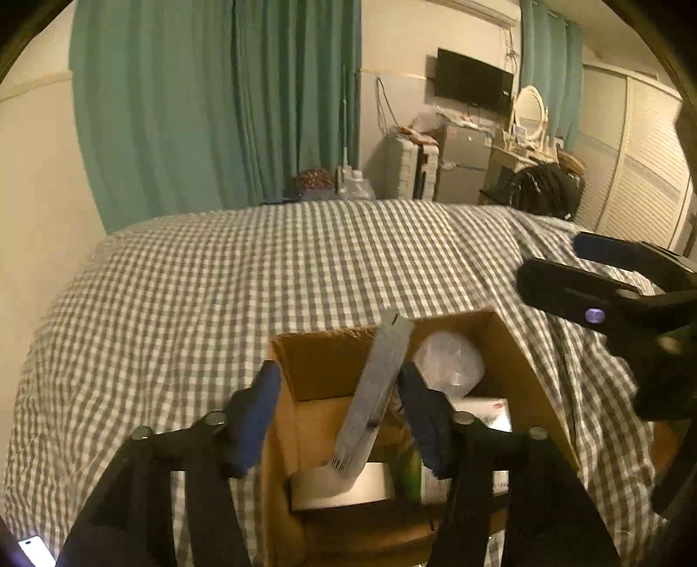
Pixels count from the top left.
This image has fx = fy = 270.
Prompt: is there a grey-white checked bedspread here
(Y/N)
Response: Y

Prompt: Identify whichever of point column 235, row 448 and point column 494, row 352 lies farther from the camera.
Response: point column 494, row 352

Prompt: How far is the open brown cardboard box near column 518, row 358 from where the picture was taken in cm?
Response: 19.9 centimetres

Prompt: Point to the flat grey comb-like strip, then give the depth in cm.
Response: column 374, row 393, 12.3 centimetres

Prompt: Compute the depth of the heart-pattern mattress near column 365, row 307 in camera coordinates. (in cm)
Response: heart-pattern mattress not visible

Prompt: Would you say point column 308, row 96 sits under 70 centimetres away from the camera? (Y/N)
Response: N

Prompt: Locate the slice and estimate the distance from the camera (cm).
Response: slice not found

